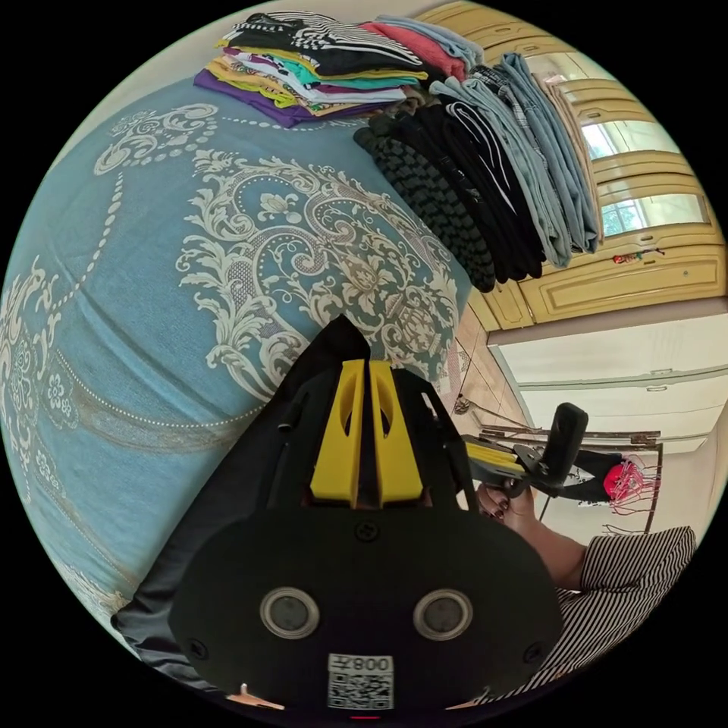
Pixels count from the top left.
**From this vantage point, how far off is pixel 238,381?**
It's 189 mm away.

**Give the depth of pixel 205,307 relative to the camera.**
I'd estimate 172 mm.

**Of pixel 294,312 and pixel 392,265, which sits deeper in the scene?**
It would be pixel 392,265.

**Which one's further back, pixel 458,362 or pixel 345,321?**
Pixel 458,362 is farther.

